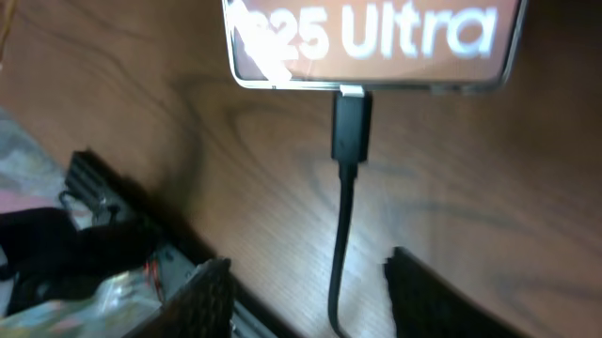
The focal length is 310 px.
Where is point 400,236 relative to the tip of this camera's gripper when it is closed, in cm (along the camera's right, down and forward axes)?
(9.1, 2.6, 17.6)

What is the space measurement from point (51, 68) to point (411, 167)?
24.52 inches

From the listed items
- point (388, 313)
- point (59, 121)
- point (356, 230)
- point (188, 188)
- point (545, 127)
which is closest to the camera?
point (388, 313)

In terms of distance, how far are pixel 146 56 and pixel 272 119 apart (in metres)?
0.227

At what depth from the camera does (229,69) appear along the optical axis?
0.356m

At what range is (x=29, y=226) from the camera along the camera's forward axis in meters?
0.281

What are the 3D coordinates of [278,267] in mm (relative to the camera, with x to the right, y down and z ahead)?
(-20, 107, 327)

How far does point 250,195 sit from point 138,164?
0.638ft

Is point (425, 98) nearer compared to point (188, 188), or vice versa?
point (425, 98)

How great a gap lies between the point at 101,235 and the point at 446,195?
0.355 metres

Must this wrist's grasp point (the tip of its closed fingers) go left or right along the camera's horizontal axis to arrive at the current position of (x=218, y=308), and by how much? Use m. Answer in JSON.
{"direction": "left", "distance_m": 0.021}

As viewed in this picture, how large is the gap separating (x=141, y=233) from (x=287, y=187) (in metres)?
0.193

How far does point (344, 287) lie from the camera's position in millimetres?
294

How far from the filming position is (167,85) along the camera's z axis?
400 millimetres

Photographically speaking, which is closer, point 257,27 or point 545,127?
point 257,27

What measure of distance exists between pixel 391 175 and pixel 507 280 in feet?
0.393

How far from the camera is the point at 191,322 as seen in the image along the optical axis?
0.065 meters

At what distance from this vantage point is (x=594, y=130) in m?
0.213

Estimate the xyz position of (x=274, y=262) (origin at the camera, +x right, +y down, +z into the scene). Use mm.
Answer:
(-26, 103, 330)

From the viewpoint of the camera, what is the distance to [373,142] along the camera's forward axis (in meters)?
0.282

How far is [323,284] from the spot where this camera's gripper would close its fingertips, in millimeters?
227

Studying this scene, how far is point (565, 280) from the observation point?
0.722 feet

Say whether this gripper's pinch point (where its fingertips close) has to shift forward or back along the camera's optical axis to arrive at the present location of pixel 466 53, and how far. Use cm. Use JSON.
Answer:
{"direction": "back", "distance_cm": 2.0}

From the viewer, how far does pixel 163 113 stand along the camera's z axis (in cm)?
40.4

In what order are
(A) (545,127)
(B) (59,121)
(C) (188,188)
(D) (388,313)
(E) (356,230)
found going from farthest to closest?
(B) (59,121) > (C) (188,188) > (E) (356,230) > (A) (545,127) > (D) (388,313)

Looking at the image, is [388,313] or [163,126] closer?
[388,313]

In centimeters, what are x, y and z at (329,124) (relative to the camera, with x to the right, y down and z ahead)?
(3.1, -4.3, 30.1)
